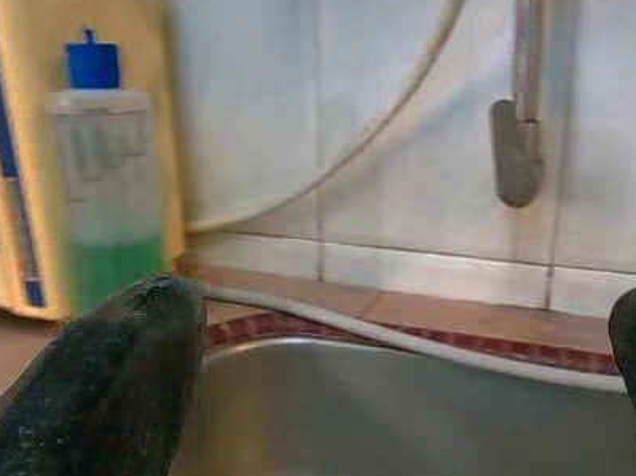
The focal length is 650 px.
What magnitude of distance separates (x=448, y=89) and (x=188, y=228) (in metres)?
0.257

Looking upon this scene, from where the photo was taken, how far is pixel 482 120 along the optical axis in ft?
1.515

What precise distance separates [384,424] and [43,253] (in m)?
0.260

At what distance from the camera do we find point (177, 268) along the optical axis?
0.578m

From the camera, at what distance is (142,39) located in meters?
0.475

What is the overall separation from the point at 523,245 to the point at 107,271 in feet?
0.966

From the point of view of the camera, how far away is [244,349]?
1.509ft

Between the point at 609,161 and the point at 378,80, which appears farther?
the point at 378,80

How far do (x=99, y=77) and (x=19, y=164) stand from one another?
77mm

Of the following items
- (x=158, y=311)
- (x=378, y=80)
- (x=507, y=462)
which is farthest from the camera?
(x=378, y=80)

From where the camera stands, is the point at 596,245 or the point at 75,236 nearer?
the point at 75,236

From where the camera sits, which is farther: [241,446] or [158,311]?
[241,446]

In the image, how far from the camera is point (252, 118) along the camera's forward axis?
0.534 meters

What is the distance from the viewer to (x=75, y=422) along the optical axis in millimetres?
62

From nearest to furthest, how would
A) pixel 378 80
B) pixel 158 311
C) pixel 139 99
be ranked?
pixel 158 311 → pixel 139 99 → pixel 378 80

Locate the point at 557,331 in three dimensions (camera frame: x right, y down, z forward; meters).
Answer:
(0.171, 0.067, 0.446)

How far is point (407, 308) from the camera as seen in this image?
1.619 feet

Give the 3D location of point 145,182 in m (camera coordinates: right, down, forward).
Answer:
(-0.104, -0.034, 0.395)

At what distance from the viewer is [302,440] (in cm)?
47.7

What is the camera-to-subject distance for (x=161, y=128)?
51.6 centimetres

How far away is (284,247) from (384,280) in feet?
0.305

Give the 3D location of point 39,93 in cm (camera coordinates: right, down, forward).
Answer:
(-16.7, -8.7, 39.4)

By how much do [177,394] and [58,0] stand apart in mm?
380
